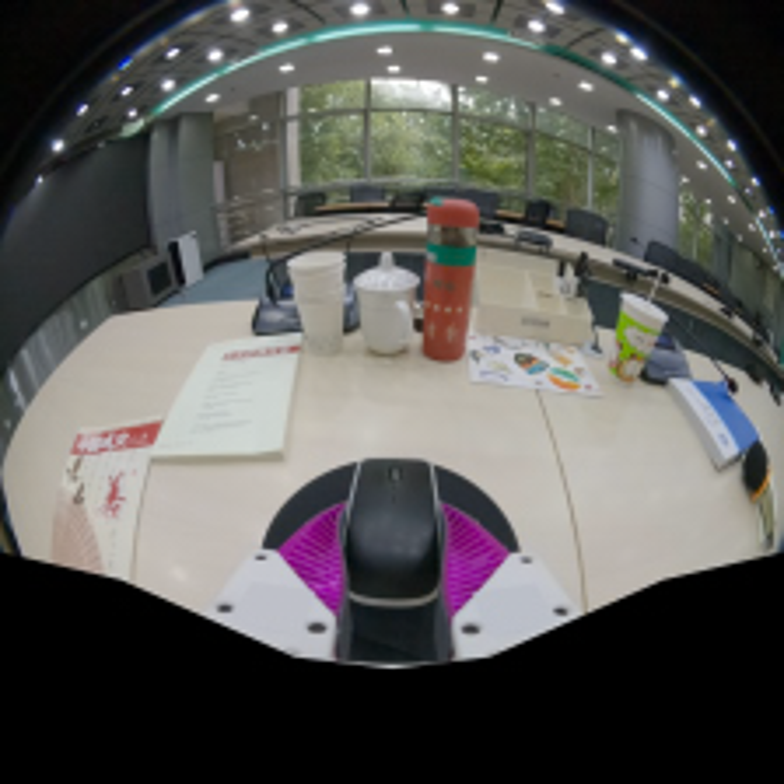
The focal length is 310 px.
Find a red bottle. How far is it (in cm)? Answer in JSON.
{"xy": [453, 281], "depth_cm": 36.5}
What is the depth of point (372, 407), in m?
0.360
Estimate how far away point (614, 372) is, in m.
0.402
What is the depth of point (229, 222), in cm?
425.6
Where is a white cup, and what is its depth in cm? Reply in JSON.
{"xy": [383, 302], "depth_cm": 38.5}
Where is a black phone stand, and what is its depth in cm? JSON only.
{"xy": [278, 309], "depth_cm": 52.2}
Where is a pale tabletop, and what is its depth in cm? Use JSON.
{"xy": [386, 414], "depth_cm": 35.0}
